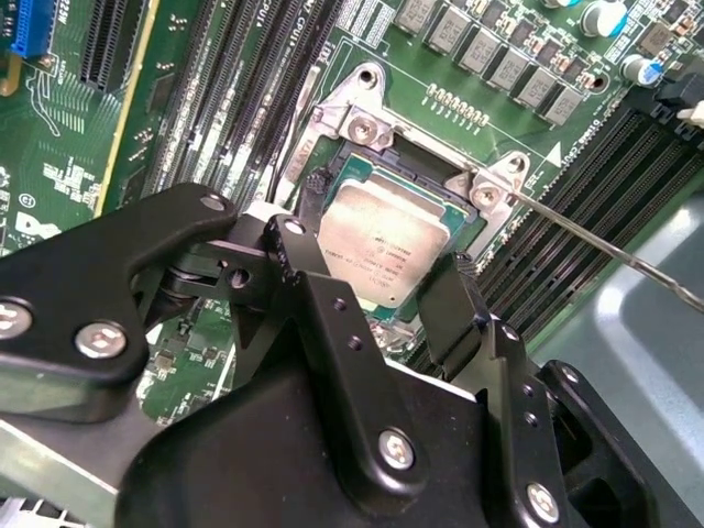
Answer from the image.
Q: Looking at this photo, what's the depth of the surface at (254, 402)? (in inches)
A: Roughly 2.6 inches from the viewpoint.
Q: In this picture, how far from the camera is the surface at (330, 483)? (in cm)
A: It's roughly 6.1 centimetres from the lens.
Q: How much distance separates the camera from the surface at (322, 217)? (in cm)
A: I'd say 14.3 centimetres.
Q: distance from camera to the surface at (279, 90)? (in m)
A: About 0.128 metres.
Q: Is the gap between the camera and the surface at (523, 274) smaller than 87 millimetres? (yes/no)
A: no
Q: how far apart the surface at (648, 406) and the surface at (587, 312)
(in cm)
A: About 4.3 centimetres, straight-line.
